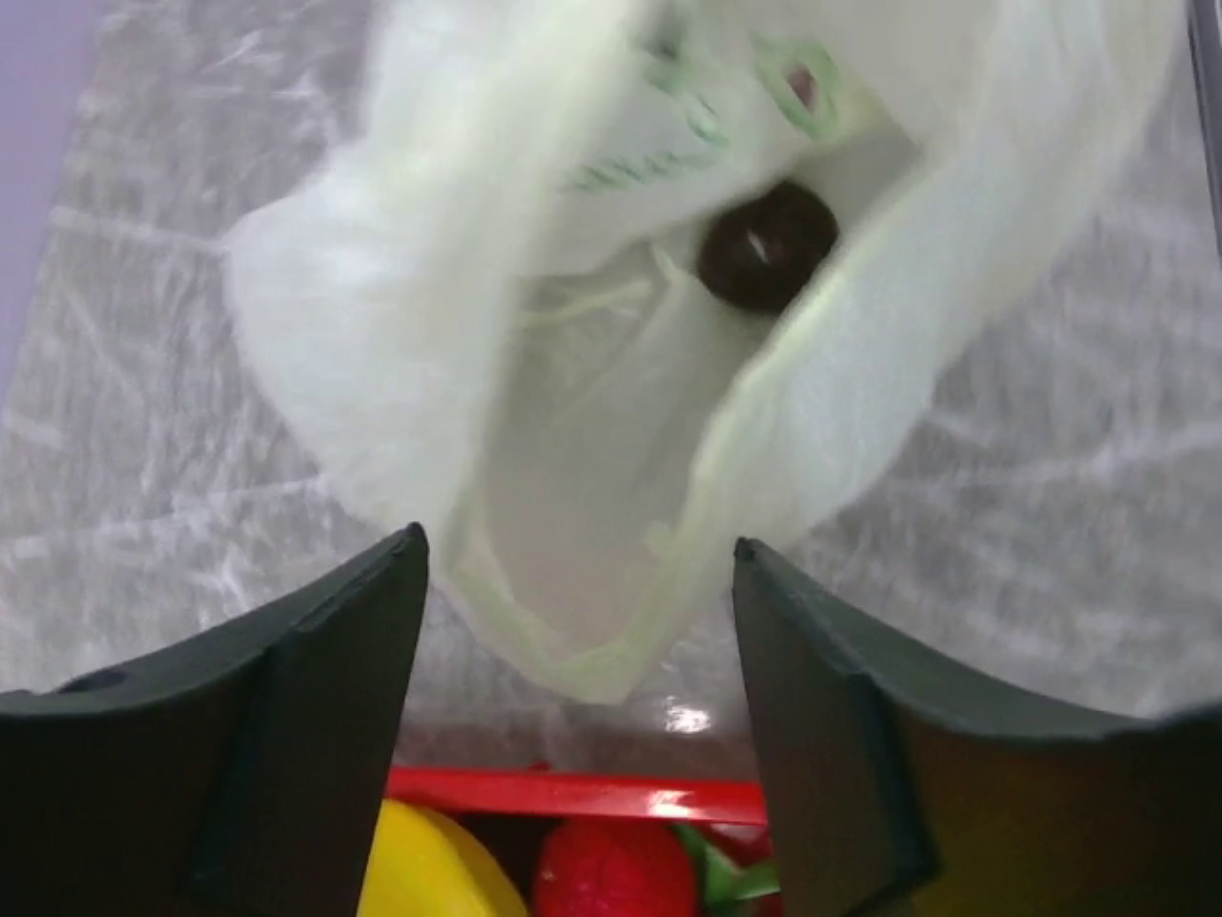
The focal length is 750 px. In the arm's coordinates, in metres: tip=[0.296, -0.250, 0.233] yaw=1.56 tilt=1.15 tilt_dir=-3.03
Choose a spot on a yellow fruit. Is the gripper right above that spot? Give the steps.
Yellow fruit: at (430, 870)
Going straight down, the gripper lands at: (722, 612)
Error right in the image ≈ -0.091 m
Error up in the image ≈ -0.095 m
Image right, in the arm's axes = (cos(yaw), sin(yaw)) = (cos(1.56), sin(1.56)) = (0.011, 1.000)
Image up, in the arm's axes = (-sin(yaw), cos(yaw)) = (-1.000, 0.011)
Move = error right × image right + error up × image up = -0.091 × (0.011, 1.000) + (-0.095) × (-1.000, 0.011) = (0.094, -0.092) m
New position = tip + move = (0.296, -0.250) + (0.094, -0.092) = (0.390, -0.342) m
Length of the move = √(0.094² + (-0.092)²) = 0.132 m
Lined up (within 0.02 m)? 0.132 ≥ 0.02, so no
